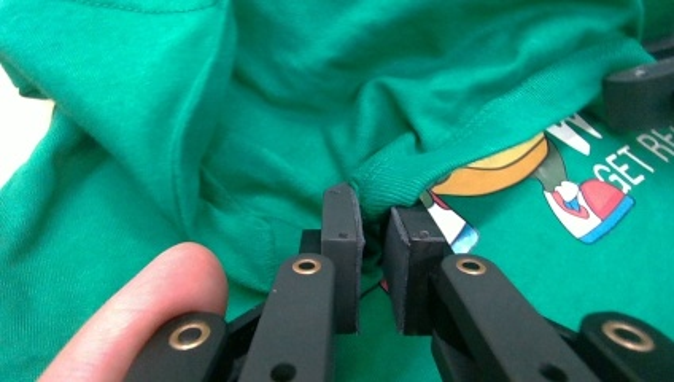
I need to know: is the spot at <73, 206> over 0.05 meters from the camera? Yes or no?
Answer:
Yes.
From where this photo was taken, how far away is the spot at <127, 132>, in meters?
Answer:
0.09 meters.
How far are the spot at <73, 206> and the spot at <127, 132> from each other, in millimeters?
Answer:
29 millimeters.
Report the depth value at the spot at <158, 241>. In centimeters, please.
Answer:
10 centimeters.
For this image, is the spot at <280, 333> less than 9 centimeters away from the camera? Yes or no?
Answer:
Yes.
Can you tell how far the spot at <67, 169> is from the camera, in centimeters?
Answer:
10 centimeters.
